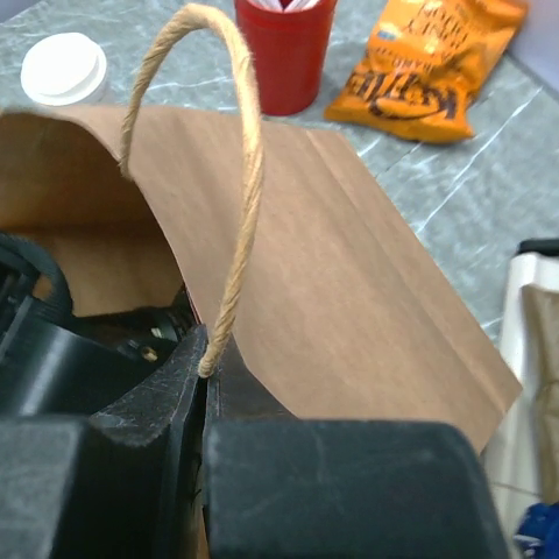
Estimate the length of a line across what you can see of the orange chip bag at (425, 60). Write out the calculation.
True span ≈ 14.7 cm
Endpoints: (370, 35), (480, 85)
Apparent span = √((480 - 370)² + (85 - 35)²) = 121 px
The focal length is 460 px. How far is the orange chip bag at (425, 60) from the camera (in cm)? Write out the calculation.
Depth = focal length × true span / apparent span = 460 × 14.7 / 121 = 55.9 cm
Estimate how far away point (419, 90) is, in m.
0.523
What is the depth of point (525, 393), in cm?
42.1
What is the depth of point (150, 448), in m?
0.043
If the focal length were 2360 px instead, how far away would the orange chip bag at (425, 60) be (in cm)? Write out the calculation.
Depth = focal length × true span / apparent span = 2360 × 14.7 / 121 = 286.7 cm
